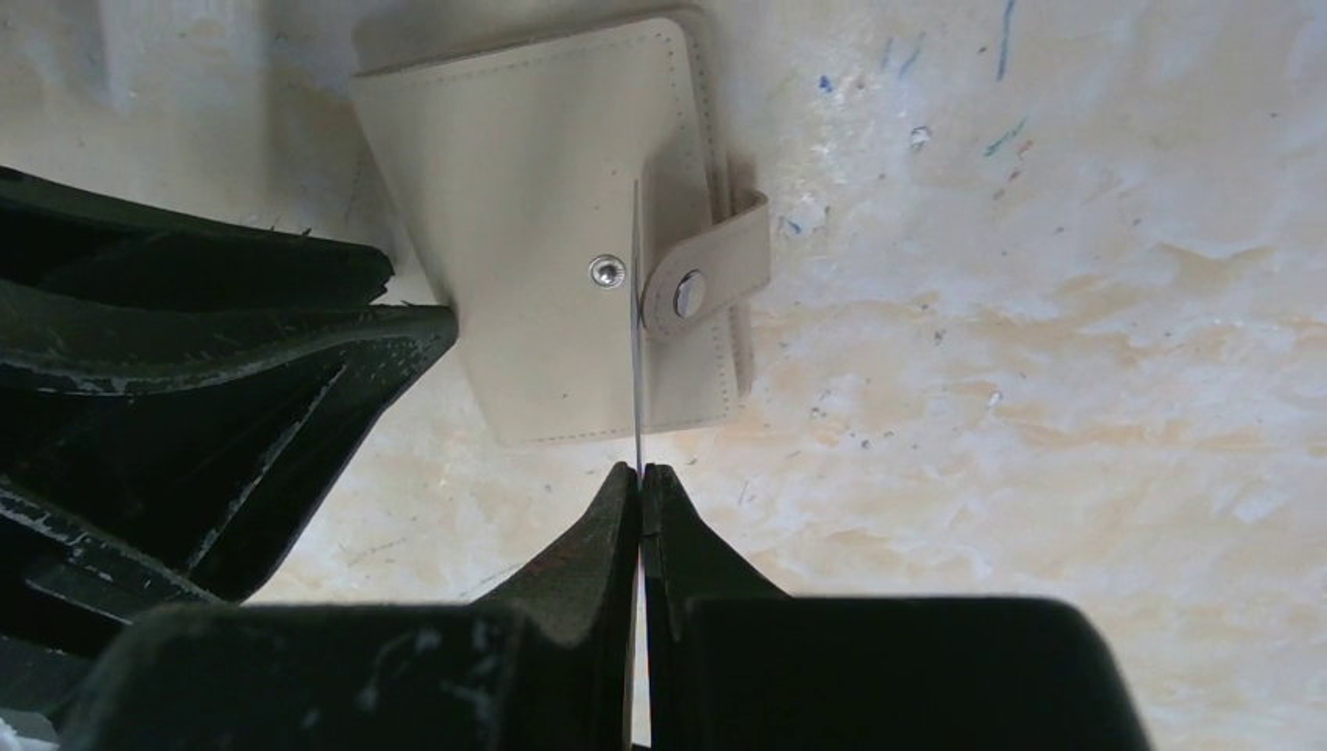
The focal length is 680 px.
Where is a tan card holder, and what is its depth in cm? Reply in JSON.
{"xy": [518, 133], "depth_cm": 14.4}
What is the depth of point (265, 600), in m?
0.28
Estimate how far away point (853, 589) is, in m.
0.26
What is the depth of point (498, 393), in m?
0.18
